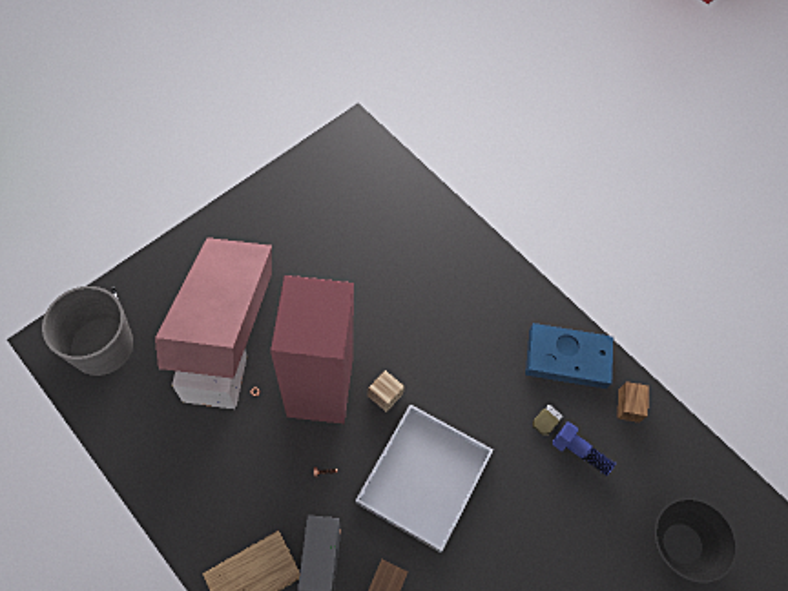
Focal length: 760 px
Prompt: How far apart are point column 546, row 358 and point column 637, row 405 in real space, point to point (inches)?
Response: 5

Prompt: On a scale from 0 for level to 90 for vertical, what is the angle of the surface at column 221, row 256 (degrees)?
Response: 28

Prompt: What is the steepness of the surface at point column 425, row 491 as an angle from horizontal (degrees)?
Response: 0

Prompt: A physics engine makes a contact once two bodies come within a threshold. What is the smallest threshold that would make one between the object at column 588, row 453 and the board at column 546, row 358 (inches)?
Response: 2

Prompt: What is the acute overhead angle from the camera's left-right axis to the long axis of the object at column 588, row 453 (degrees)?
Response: 38

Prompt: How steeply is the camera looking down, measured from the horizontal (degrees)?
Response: 64

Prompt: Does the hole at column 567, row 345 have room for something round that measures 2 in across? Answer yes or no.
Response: no

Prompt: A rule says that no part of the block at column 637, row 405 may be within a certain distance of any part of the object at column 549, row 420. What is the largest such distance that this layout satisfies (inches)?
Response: 3

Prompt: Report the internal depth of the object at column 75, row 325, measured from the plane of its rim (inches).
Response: 3

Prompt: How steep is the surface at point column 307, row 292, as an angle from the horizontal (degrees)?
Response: 0

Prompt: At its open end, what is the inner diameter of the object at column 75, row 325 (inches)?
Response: 3

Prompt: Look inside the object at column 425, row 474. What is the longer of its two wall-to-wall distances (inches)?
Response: 5

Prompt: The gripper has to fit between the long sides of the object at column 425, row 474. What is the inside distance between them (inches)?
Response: 4

